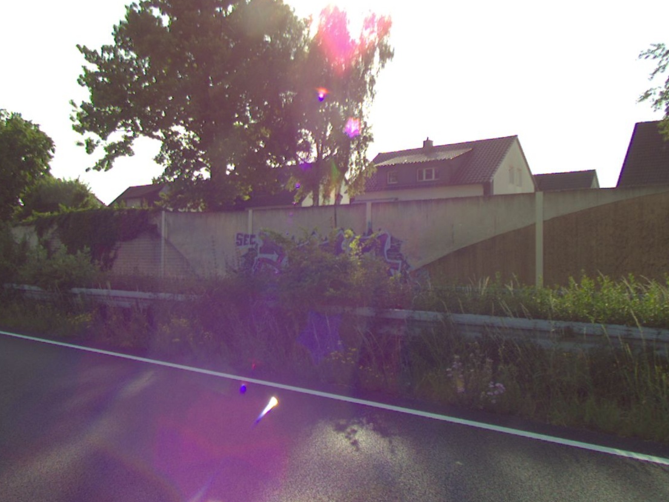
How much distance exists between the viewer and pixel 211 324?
8.90 metres

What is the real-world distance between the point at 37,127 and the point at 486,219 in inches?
2089

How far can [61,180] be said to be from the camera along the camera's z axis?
4459 centimetres

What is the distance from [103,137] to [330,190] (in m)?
11.7

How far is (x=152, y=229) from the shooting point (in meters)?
29.5

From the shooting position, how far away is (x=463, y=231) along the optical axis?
20.1 metres

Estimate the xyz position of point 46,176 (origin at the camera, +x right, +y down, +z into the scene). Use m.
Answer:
(-24.84, -6.20, 50.02)

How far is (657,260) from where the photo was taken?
17.0 m

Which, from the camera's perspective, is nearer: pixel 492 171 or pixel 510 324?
pixel 510 324

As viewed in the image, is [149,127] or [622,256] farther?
[149,127]

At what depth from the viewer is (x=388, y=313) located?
7.33 metres

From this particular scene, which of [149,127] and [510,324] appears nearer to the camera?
[510,324]

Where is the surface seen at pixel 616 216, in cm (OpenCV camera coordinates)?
(775, -93, 1754)

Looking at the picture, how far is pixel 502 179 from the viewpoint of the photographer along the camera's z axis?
43332 millimetres

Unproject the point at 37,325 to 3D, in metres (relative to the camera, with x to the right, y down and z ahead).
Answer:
(-5.57, 1.37, 10.86)

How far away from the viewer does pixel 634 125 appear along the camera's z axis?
41.0 m

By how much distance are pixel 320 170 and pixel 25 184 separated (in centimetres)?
2954

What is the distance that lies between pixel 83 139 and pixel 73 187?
14.8 meters

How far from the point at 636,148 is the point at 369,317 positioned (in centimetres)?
3672

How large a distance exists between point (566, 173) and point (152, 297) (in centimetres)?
5165

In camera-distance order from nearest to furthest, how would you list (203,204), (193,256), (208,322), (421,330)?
(421,330)
(208,322)
(193,256)
(203,204)

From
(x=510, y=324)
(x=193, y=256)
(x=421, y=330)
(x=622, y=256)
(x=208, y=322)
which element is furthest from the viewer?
(x=193, y=256)

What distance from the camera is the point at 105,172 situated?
100 feet
